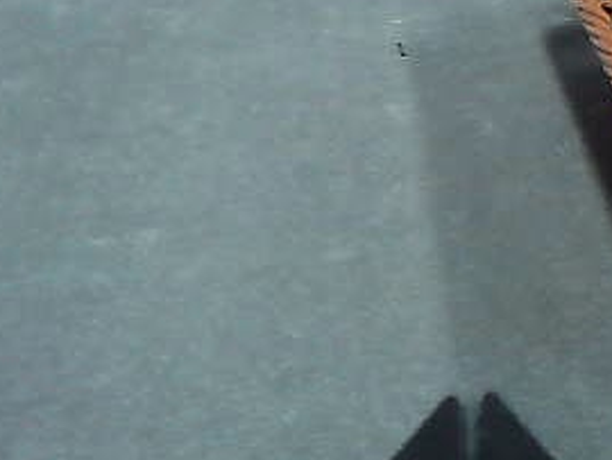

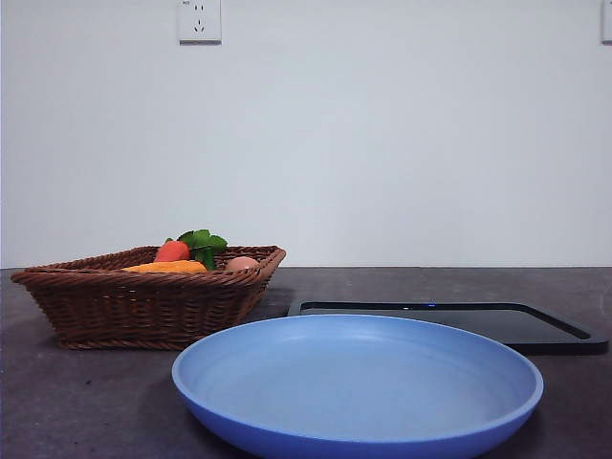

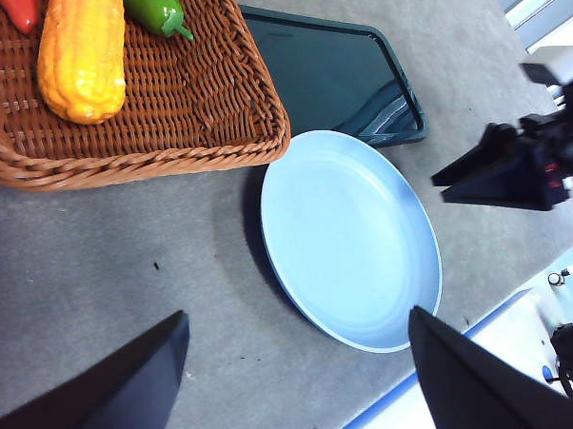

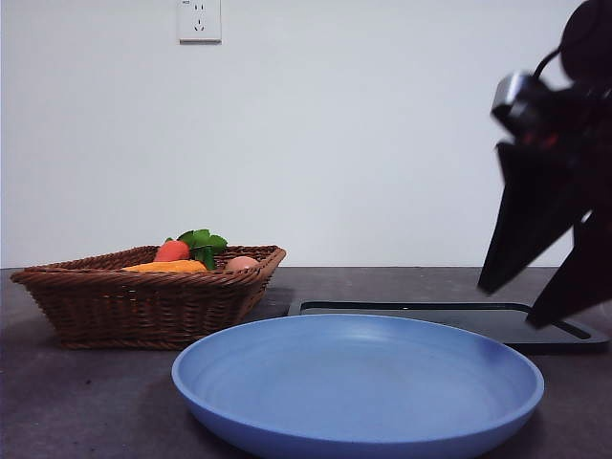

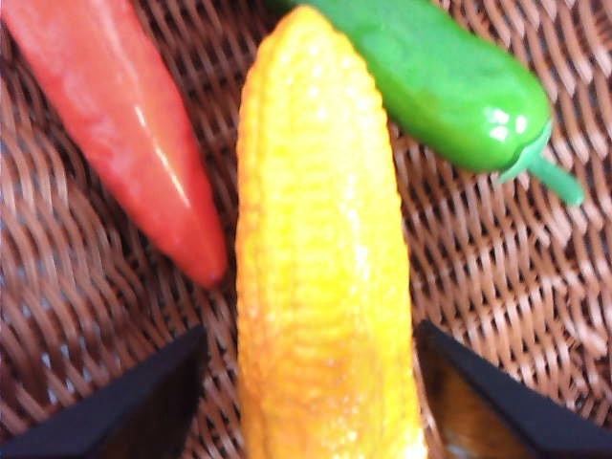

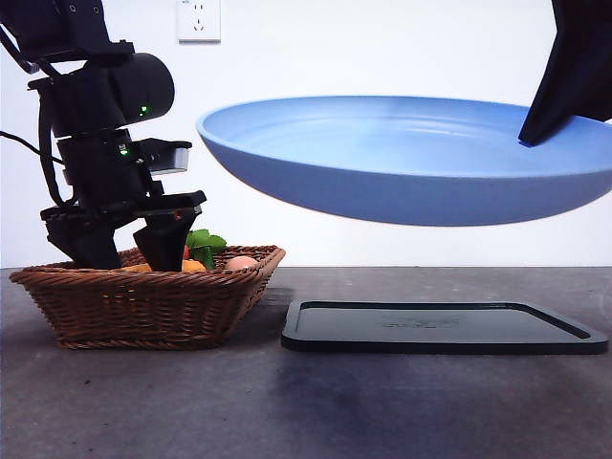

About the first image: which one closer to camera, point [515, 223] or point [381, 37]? Point [515, 223].
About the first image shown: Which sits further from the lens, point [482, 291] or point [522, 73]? Point [522, 73].
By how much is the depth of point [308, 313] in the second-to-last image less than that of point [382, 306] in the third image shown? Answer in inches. 11.1 inches.
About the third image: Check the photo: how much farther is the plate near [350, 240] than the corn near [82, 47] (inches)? 5.5 inches.
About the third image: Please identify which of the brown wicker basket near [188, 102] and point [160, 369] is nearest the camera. Point [160, 369].
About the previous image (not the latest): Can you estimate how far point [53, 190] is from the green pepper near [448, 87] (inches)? 4.6 inches.
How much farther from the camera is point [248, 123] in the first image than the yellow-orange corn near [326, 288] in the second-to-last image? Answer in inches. 13.4 inches.
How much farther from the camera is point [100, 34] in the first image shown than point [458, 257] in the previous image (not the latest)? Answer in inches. 15.3 inches.
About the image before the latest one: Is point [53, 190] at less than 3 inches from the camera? No.
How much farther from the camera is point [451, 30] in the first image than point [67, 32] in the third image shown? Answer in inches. 9.2 inches.
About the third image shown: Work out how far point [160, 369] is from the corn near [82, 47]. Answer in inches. 8.7 inches.
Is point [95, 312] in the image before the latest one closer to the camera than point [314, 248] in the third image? Yes.
